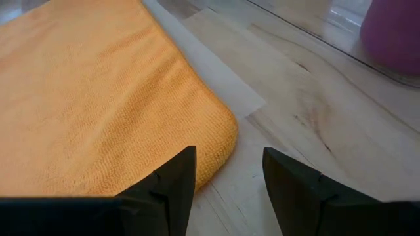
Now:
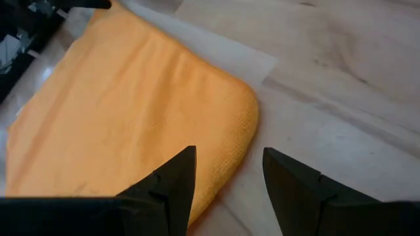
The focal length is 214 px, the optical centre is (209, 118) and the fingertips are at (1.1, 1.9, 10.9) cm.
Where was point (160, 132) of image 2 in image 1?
[130, 128]
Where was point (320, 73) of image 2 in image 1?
[296, 128]
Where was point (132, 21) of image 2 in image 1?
[136, 7]
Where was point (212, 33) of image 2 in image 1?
[215, 55]
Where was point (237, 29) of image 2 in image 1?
[238, 62]
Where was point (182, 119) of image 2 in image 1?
[158, 123]
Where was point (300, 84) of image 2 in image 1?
[278, 131]
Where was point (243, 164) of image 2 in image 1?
[207, 186]
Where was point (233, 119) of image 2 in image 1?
[212, 141]
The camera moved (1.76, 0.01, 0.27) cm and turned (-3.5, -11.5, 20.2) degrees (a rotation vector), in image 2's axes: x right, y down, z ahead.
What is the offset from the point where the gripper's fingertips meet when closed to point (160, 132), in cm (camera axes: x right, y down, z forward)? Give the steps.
Same point in image 1: (130, 128)
Lens distortion: small
Without the rotation = (130, 128) rotated by (3.5, 11.5, -20.2) degrees = (181, 133)
Disparity in x = 181 - 160 = 21 px
Pixels from centre = 181 - 209 = -28 px
Depth = (focal length * move right - pixels from centre * move ahead) / disparity = (214 * 1.76 - (-28) * 0.27) / 21 = (376.64 - (-7.56)) / 21 = 384.2 / 21 = 18.3 cm
Right of the camera = (x - centre x) * depth / focal length = (160 - 209) * 18.3 / 214 = -4.2 cm
Down from the camera = (y - centre y) * depth / focal length = (132 - 118) * 18.3 / 214 = 1.2 cm
From the fingertips = (right, down, depth) - fingertips = (-4.2, 1.2, 18.3) - (1.1, 1.9, 10.9) = (-5.3, -0.7, 7.4) cm
Between the fingers? no
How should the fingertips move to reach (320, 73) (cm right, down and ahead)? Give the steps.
Same point in image 1: (296, 128)
Lens distortion: small
Without the rotation = (296, 128) rotated by (3.5, 11.5, -20.2) degrees = (346, 73)
Disparity in x = 346 - 320 = 26 px
Pixels from centre = 346 - 209 = 137 px
Depth = (focal length * move right - pixels from centre * move ahead) / disparity = (214 * 1.76 - 137 * 0.27) / 26 = (376.64 - 36.99) / 26 = 339.65 / 26 = 13.1 cm
Right of the camera = (x - centre x) * depth / focal length = (320 - 209) * 13.1 / 214 = 6.8 cm
Down from the camera = (y - centre y) * depth / focal length = (73 - 118) * 13.1 / 214 = -2.8 cm
From the fingertips = (right, down, depth) - fingertips = (6.8, -2.8, 13.1) - (1.1, 1.9, 10.9) = (5.7, -4.7, 2.2) cm
Between the fingers? no
